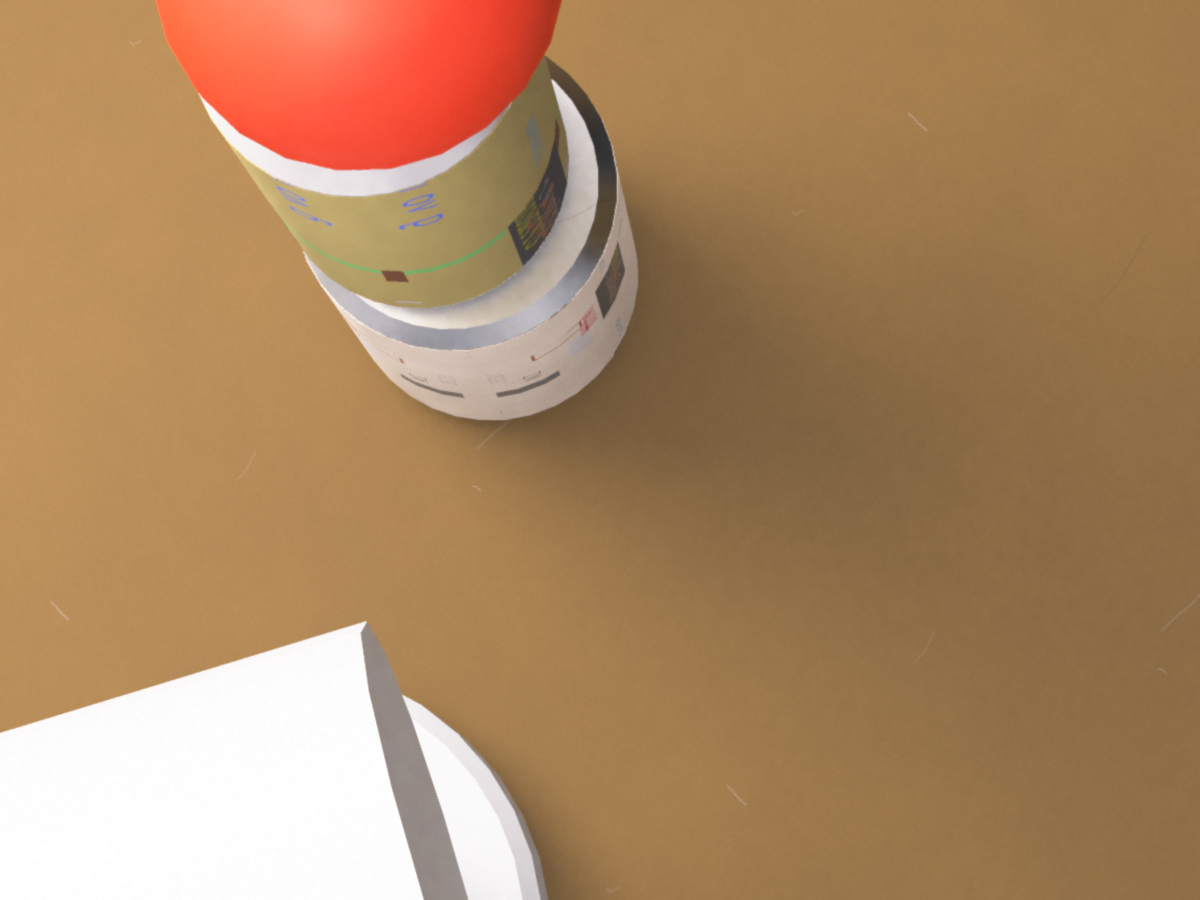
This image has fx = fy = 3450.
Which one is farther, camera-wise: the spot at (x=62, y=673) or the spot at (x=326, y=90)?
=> the spot at (x=62, y=673)
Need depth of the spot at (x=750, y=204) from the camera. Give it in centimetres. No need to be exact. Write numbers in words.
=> eighty-eight centimetres
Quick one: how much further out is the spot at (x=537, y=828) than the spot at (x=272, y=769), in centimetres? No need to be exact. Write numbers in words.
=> nineteen centimetres
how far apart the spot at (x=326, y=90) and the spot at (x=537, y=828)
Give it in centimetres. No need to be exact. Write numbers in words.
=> thirty-one centimetres
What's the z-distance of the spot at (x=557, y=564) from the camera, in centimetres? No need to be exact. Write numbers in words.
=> eighty-seven centimetres
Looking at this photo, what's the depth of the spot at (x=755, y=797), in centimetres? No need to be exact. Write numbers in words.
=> eighty-six centimetres
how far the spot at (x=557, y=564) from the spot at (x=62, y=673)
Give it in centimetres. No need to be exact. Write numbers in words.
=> thirteen centimetres
